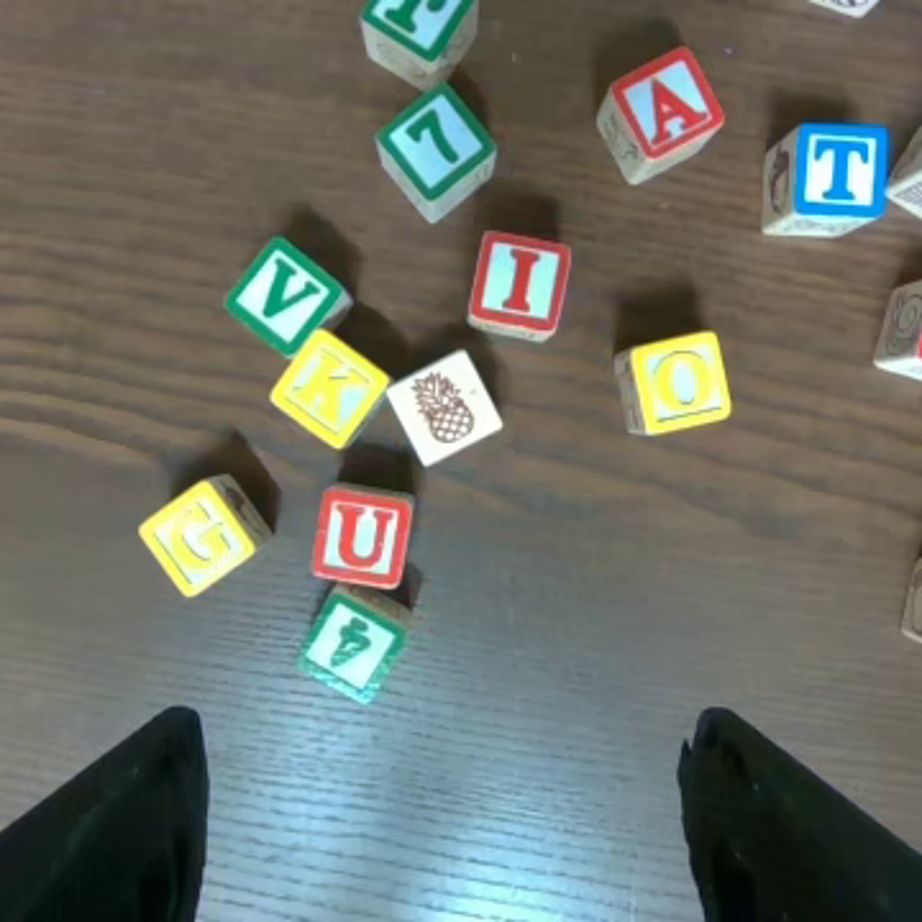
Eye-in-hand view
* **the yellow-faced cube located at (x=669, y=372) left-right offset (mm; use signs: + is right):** 77
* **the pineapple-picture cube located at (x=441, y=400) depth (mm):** 278
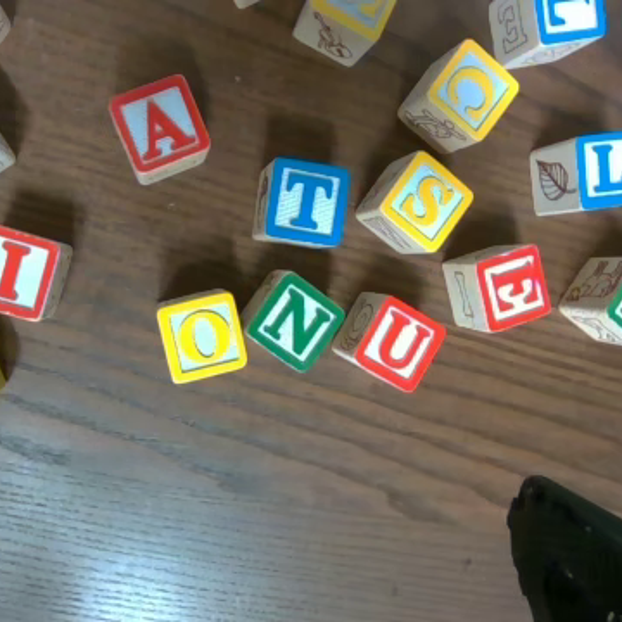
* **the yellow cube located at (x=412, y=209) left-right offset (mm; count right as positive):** 68
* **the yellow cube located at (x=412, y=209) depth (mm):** 220
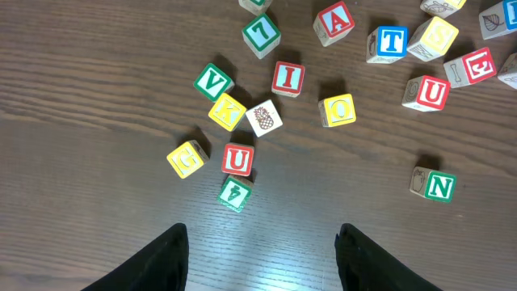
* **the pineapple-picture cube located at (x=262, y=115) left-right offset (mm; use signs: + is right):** 3
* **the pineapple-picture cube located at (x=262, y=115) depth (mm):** 274
